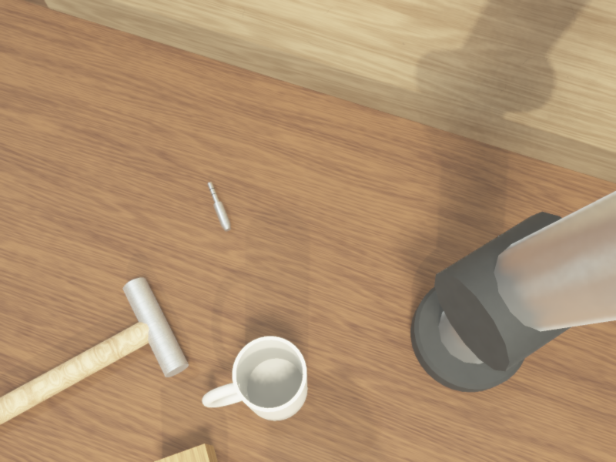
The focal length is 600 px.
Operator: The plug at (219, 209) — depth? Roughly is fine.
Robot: 709 mm
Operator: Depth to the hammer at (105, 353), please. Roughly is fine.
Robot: 635 mm
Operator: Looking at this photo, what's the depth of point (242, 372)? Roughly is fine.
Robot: 588 mm
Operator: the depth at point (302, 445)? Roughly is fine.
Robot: 624 mm
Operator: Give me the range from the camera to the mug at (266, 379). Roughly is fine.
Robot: 644 mm
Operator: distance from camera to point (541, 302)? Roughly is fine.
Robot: 389 mm
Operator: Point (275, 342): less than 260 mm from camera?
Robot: no
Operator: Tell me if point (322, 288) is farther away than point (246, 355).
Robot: yes
